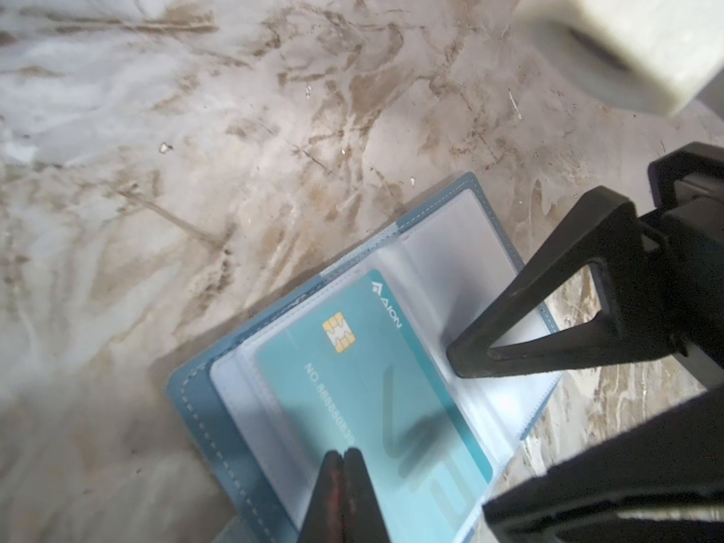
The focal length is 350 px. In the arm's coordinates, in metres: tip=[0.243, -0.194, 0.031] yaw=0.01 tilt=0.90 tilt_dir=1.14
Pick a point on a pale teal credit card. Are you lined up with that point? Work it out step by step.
Pale teal credit card: pixel (350, 372)
Spot straight below the gripper: (311, 456)
Error right in the image: about 0.009 m
Error up in the image: about 0.024 m
Image right, in the arm's axes = (cos(yaw), sin(yaw)) = (cos(0.01), sin(0.01)) = (1.000, 0.010)
Image up, in the arm's axes = (-sin(yaw), cos(yaw)) = (-0.010, 1.000)
Move = error right * image right + error up * image up = 0.009 * (1.000, 0.010) + 0.024 * (-0.010, 1.000) = (0.009, 0.024) m
New position = tip + move = (0.243, -0.194) + (0.009, 0.024) = (0.252, -0.170) m
Length of the move = sqrt(0.009^2 + 0.024^2) = 0.026 m
Lined up (within 0.02 m)? 0.026 >= 0.02, so no
